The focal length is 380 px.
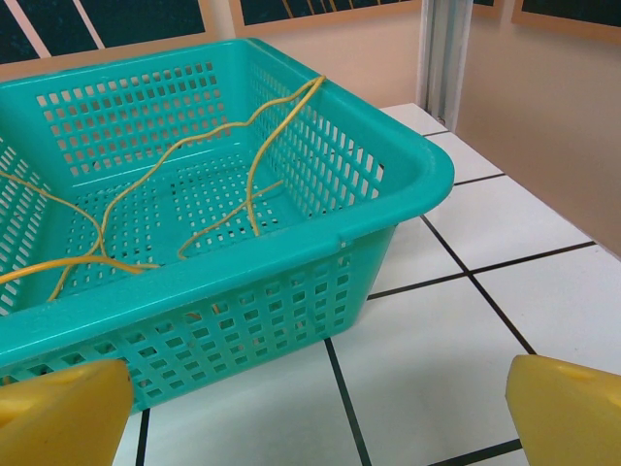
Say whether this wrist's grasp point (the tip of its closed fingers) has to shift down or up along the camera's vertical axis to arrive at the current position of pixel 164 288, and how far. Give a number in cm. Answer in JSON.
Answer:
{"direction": "up", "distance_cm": 1.9}

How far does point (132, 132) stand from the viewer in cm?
38.9

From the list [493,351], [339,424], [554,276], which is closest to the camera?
[339,424]

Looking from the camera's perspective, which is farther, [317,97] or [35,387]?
[317,97]

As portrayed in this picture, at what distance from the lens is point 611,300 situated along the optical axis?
0.22m

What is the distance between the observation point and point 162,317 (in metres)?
0.14

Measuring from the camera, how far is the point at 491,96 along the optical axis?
1.359 feet

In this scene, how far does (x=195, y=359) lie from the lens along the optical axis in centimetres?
16.8

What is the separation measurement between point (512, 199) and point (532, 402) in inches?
10.07

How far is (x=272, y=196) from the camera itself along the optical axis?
331 millimetres

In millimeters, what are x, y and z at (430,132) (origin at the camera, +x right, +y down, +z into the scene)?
(131, -114, 416)

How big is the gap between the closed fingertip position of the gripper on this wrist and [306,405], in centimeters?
10.6

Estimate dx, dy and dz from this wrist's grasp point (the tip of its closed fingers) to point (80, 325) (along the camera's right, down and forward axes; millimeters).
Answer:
(-64, -10, 10)

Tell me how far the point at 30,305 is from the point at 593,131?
438mm

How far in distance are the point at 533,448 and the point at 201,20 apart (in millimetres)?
452

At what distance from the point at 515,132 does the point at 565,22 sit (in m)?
0.10

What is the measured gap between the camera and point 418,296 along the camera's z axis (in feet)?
0.77

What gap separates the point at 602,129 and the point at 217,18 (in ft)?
1.23

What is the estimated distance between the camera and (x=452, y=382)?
189 millimetres

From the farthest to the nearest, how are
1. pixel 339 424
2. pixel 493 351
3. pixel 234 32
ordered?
1. pixel 234 32
2. pixel 493 351
3. pixel 339 424

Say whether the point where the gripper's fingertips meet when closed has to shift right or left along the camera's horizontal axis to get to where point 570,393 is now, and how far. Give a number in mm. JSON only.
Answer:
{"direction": "right", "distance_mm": 47}

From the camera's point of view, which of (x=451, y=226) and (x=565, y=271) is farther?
(x=451, y=226)

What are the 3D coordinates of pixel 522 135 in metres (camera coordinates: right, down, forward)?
(0.212, -0.101, 0.379)

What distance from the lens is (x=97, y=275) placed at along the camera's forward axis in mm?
277

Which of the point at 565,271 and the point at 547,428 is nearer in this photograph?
the point at 547,428

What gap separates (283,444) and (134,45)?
412 millimetres

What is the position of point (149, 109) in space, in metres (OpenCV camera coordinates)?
(-0.162, -0.129, 0.385)
